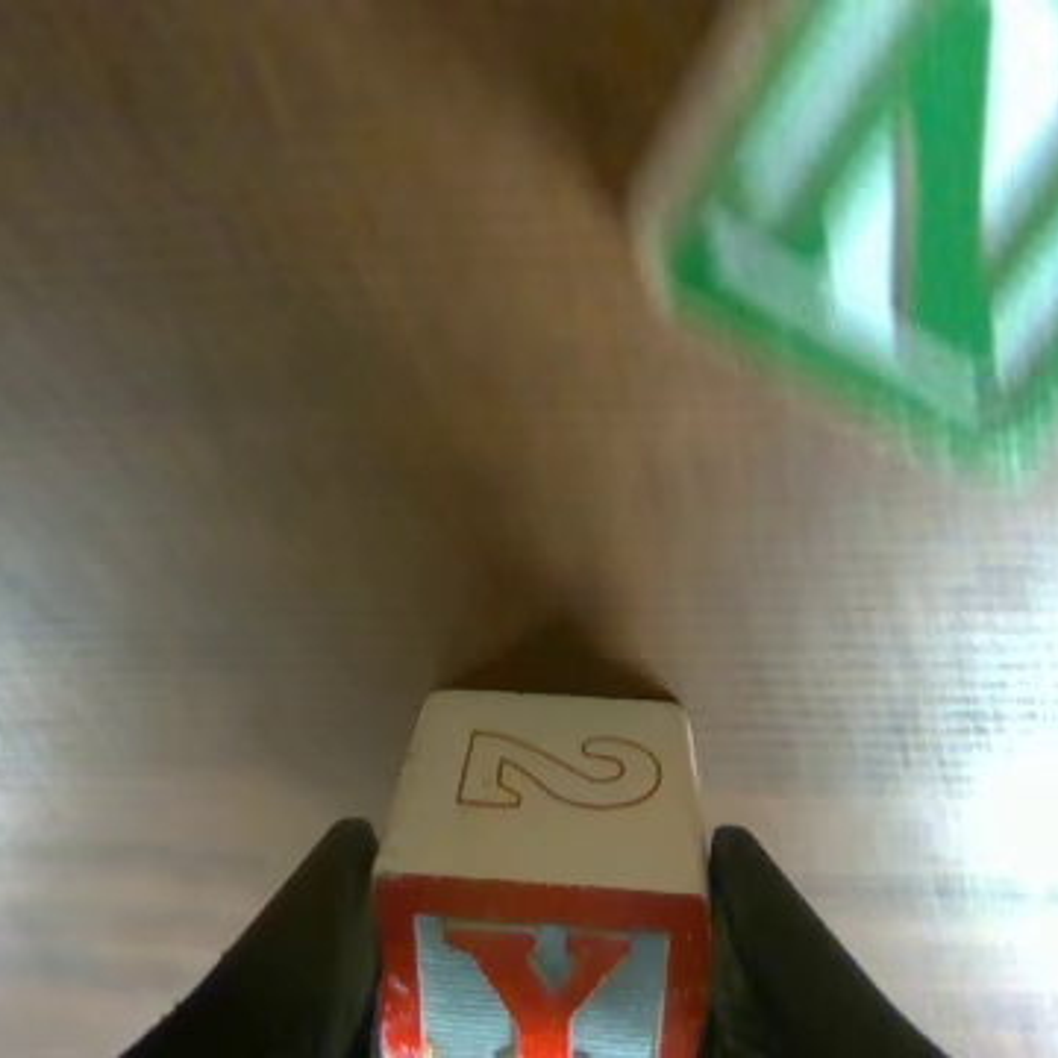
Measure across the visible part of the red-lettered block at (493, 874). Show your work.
True span ≈ 2.7 cm
Opposite edges: (377, 874), (703, 874)
Apparent span = 703 - 377 = 326 px
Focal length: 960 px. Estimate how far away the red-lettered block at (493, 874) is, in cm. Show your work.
Distance from the camera = focal length · true span / apparent span = 960 · 2.7 / 326 = 8.0 cm
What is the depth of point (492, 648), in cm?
10.9
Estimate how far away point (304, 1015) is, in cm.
6.5
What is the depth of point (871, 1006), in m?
0.06
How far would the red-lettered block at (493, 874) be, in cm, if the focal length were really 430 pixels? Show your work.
Distance from the camera = focal length · true span / apparent span = 430 · 2.7 / 326 = 3.6 cm
